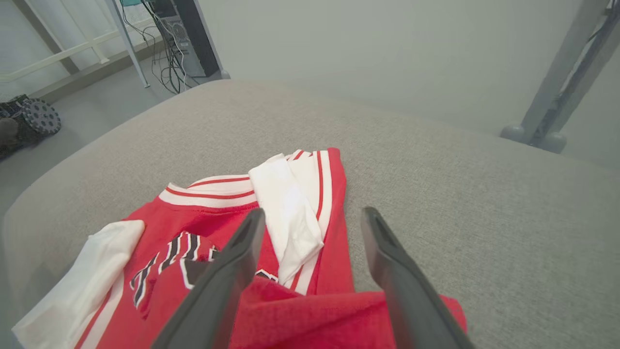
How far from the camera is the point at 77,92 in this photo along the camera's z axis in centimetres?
186.3

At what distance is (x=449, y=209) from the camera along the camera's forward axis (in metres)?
0.210

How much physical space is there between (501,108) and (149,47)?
294.4 centimetres

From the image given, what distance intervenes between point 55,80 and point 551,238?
297.0cm

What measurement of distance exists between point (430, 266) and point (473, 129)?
1.672ft

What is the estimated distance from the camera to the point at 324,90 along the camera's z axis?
0.716 metres

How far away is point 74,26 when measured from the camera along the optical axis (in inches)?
72.45

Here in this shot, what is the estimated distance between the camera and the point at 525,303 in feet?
0.499

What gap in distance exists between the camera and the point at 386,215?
0.213 meters

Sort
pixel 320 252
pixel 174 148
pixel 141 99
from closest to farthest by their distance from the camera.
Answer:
pixel 320 252
pixel 174 148
pixel 141 99

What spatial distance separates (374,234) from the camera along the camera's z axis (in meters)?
0.088

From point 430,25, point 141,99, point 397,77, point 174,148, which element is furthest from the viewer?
point 141,99

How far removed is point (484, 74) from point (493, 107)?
2.98 inches

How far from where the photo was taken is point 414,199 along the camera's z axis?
22.2cm

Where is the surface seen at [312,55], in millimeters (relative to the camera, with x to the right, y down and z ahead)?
(11, -389, 666)

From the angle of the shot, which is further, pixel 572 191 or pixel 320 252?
pixel 572 191

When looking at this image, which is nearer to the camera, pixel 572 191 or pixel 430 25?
pixel 572 191

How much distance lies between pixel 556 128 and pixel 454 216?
0.472m

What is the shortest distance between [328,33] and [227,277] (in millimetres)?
685

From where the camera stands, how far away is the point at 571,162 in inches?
9.65

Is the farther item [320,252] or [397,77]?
[397,77]

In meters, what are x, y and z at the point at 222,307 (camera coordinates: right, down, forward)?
(-0.023, 0.031, 0.064)

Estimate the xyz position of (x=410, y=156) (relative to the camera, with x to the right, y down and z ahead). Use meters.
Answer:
(0.115, -0.043, 0.269)
